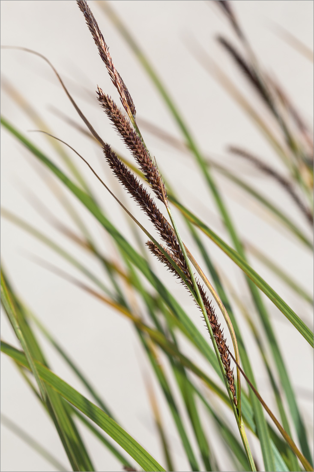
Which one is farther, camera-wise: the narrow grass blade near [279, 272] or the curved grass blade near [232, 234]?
The narrow grass blade, I'd say.
